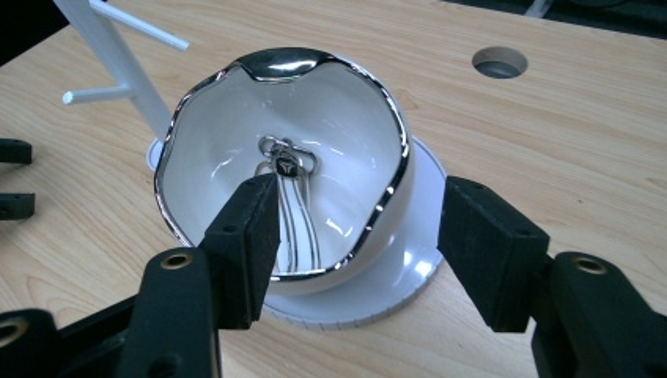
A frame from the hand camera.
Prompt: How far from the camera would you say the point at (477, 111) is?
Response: 29.3 cm

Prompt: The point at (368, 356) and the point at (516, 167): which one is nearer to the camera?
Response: the point at (368, 356)

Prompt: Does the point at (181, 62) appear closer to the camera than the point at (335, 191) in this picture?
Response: no

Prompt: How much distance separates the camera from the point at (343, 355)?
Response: 19.9 cm

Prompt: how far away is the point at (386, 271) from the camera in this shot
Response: 21.0 cm

